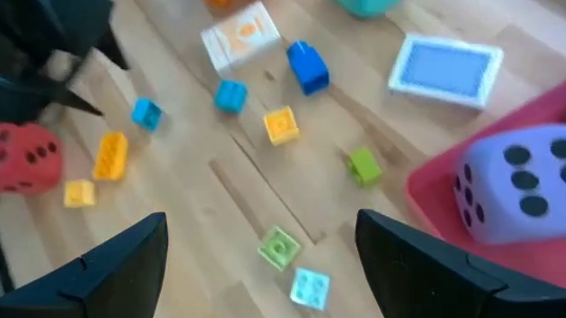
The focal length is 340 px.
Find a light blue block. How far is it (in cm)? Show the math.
Position in the image: (307, 295)
Endpoints: (293, 284), (326, 293)
Size in pixels = sqrt((326 - 293)^2 + (293 - 284)^2) = 34 px
Real size ≈ 3.2 cm
Depth = focal length * real size / size in pixels = 340 * 3.2 / 34 = 32.0 cm
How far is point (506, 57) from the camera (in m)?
0.347
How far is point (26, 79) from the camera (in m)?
0.301
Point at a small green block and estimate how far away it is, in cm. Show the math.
Position in the image: (281, 248)
Endpoints: (266, 237), (292, 259)
Size in pixels = sqrt((292 - 266)^2 + (259 - 237)^2) = 34 px
Real size ≈ 3.4 cm
Depth = focal length * real size / size in pixels = 340 * 3.4 / 34 = 34.0 cm
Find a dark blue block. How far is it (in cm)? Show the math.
Position in the image: (307, 64)
Endpoints: (296, 41), (320, 89)
Size in pixels = sqrt((320 - 296)^2 + (89 - 41)^2) = 54 px
Real size ≈ 6.2 cm
Depth = focal length * real size / size in pixels = 340 * 6.2 / 54 = 39.0 cm
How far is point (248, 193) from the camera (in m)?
0.397
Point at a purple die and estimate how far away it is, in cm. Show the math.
Position in the image: (515, 170)
Endpoints: (511, 131), (521, 242)
Size in pixels = sqrt((521 - 511)^2 + (242 - 131)^2) = 111 px
Real size ≈ 8.3 cm
Depth = focal length * real size / size in pixels = 340 * 8.3 / 111 = 25.4 cm
